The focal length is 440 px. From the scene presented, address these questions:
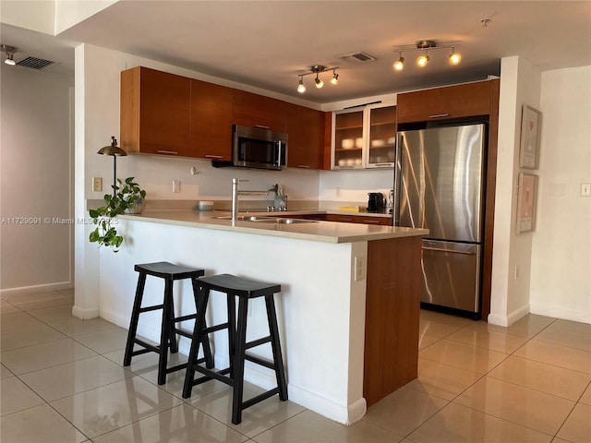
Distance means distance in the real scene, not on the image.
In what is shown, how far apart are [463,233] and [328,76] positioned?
2.01 meters

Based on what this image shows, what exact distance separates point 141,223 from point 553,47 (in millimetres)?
3448

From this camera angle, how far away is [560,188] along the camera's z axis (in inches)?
159

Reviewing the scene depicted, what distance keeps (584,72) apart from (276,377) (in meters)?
3.74

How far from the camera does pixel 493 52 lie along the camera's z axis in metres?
3.54

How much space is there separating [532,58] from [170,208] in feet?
11.5

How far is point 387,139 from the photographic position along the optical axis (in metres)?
5.03

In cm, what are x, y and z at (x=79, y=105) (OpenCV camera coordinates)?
(-178, -96, 363)

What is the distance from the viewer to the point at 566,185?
401 centimetres

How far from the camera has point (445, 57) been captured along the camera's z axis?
372 centimetres

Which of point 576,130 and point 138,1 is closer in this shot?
point 138,1

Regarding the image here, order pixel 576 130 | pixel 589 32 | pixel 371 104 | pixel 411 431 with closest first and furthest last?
pixel 411 431 → pixel 589 32 → pixel 576 130 → pixel 371 104

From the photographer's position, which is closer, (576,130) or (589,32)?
(589,32)

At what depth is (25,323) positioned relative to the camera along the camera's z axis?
350cm

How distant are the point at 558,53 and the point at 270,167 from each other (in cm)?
283

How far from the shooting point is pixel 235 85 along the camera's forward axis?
187 inches

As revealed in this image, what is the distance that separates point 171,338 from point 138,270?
0.51 meters

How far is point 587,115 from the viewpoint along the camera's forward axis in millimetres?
3869

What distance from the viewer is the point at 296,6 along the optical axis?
277cm

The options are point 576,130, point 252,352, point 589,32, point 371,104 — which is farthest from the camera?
point 371,104

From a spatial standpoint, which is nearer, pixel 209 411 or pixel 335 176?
pixel 209 411

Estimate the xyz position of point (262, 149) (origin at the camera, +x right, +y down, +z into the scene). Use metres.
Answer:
(-0.35, -0.78, 4.75)

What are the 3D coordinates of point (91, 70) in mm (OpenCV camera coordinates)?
(-1678, -1244, 3625)
